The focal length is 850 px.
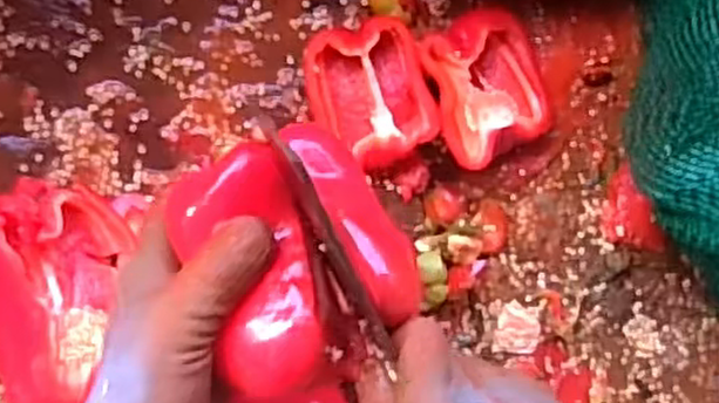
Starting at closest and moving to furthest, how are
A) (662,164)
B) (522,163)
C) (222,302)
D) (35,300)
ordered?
(222,302)
(35,300)
(662,164)
(522,163)

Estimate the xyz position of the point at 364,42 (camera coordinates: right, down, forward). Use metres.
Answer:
(0.003, -0.098, 0.521)

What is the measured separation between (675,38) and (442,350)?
0.820 feet

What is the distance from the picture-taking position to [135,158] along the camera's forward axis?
1.740 ft

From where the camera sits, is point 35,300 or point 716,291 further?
point 716,291

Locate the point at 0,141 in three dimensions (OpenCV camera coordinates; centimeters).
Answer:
(-21.6, -3.6, 52.0)

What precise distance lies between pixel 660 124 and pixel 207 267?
30.4 centimetres

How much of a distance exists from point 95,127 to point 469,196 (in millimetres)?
245

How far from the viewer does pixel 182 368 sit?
33.5 centimetres

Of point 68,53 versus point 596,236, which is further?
point 596,236

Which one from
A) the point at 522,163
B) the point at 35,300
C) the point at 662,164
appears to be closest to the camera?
the point at 35,300

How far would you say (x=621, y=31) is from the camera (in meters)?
0.581

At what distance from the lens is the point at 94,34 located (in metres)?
0.528

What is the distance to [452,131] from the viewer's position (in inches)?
20.82

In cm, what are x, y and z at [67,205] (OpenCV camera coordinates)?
(-15.8, 0.2, 46.7)

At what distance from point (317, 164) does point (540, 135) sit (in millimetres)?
233

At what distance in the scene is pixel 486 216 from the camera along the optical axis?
0.567 m

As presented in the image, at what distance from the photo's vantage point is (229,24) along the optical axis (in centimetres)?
53.8

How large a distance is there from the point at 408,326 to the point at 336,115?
21.0 centimetres

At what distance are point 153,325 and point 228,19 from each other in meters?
0.258

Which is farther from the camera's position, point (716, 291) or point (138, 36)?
point (716, 291)

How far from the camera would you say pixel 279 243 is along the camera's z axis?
365 millimetres

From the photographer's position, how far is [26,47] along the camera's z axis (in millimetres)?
522
